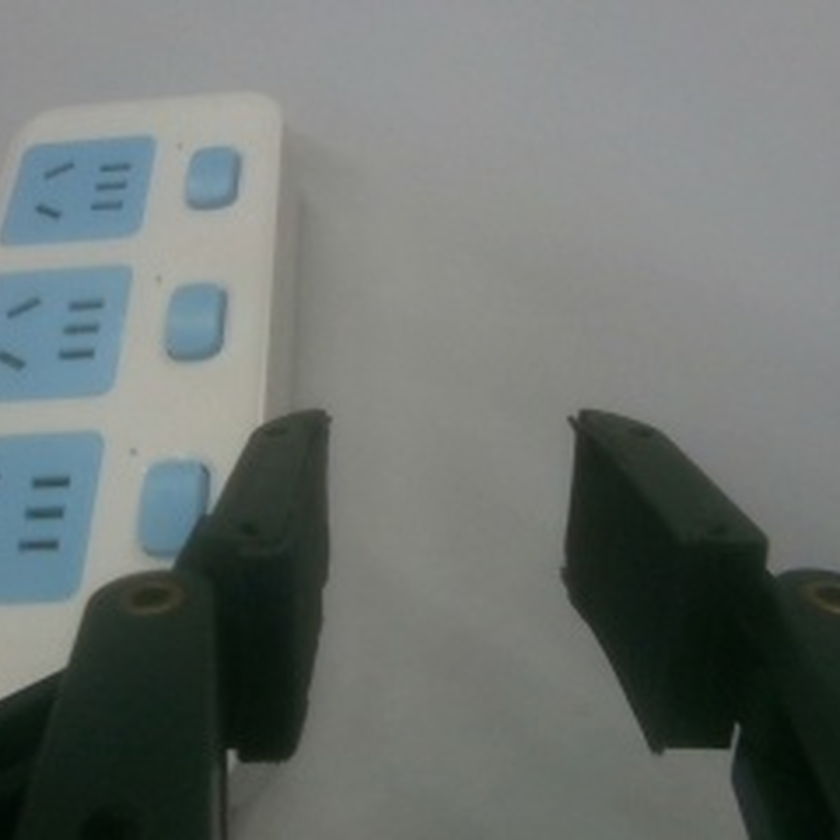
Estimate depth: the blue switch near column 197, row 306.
Roughly 154mm.
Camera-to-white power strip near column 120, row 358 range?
Close to 153mm.
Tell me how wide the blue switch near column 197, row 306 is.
Probably around 12mm.
